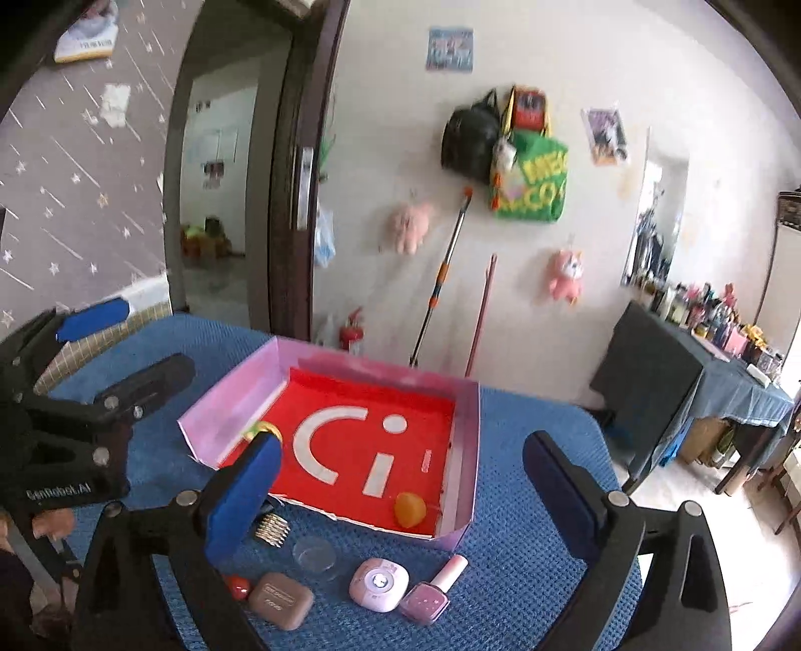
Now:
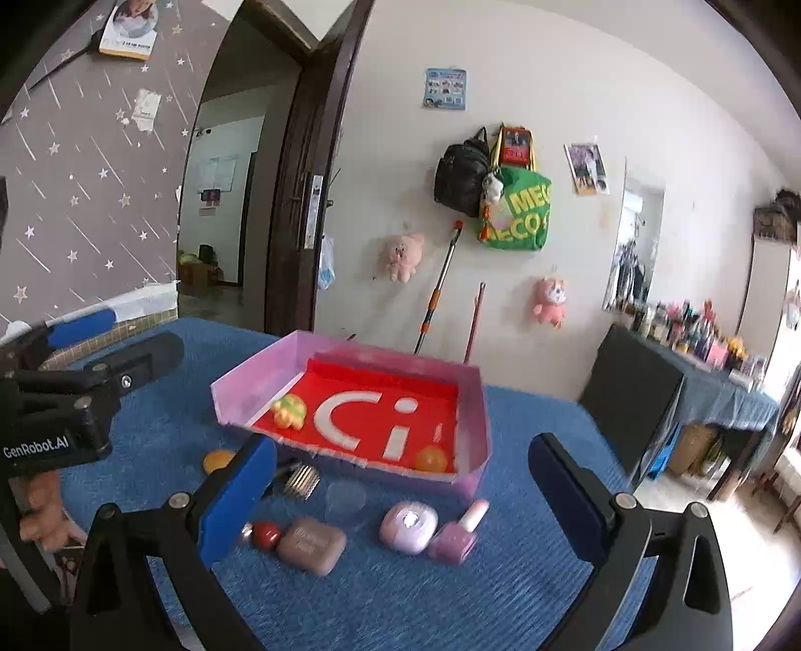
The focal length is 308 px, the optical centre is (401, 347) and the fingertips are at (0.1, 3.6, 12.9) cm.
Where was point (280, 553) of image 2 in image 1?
[250, 606]
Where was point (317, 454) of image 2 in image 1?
[286, 502]
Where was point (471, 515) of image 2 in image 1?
[448, 572]
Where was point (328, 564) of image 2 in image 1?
[296, 621]
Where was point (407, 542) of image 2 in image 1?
[375, 602]
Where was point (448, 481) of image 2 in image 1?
[425, 539]
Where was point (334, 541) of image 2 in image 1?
[302, 600]
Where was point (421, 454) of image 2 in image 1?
[401, 498]
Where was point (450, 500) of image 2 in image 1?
[429, 551]
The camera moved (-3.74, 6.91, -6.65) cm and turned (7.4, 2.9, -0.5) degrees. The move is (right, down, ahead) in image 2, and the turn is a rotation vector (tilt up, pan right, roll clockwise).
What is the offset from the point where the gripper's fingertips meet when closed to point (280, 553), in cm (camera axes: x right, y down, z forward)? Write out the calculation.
Match in image 1: (250, 606)
Lens distortion: too large to triangulate
Depth ≈ 19.5 cm
Right of the camera ≈ -9.9 cm
Down from the camera ≈ 16.8 cm
Offset = (right, down, depth) - fingertips = (-9.9, 16.8, 19.5) - (0.1, 3.6, 12.9) = (-10.0, 13.2, 6.6) cm
Between the fingers? no
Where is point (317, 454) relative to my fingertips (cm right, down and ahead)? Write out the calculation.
Match in image 1: (286, 502)
Lens distortion: too large to triangulate
Depth ≈ 29.0 cm
Right of the camera ≈ -8.5 cm
Down from the camera ≈ 10.8 cm
Offset = (right, down, depth) - fingertips = (-8.5, 10.8, 29.0) - (0.1, 3.6, 12.9) = (-8.6, 7.2, 16.1) cm
Between the fingers? no
